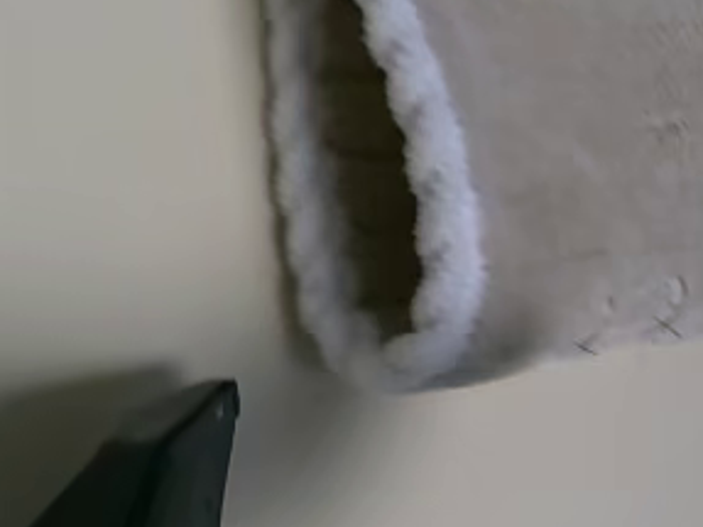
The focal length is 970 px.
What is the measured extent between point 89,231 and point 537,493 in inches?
5.03

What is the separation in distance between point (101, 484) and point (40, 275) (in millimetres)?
55

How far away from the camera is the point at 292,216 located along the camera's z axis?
0.17m

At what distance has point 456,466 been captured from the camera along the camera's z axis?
0.20 m

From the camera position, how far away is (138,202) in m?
0.15

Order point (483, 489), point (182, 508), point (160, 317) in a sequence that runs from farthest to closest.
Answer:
point (483, 489) → point (160, 317) → point (182, 508)

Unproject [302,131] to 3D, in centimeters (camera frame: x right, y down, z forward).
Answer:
(-0.8, -2.3, 17.0)

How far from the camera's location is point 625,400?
25.6 centimetres

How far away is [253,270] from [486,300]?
41mm

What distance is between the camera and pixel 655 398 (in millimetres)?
268

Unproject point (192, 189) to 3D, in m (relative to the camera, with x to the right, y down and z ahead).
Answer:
(-0.026, -0.012, 0.160)

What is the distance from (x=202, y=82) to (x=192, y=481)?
78 millimetres

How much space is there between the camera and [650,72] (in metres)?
0.22

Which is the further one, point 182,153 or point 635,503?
point 635,503

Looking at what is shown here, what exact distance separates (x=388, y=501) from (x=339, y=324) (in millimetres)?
42

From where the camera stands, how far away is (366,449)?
184mm

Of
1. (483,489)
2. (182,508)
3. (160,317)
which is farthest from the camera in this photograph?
(483,489)

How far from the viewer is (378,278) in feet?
0.56

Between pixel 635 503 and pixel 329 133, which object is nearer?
pixel 329 133

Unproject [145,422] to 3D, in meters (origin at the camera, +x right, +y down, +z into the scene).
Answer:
(-0.022, 0.017, 0.107)

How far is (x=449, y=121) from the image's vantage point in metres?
0.15

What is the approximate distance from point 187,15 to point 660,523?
0.19 metres
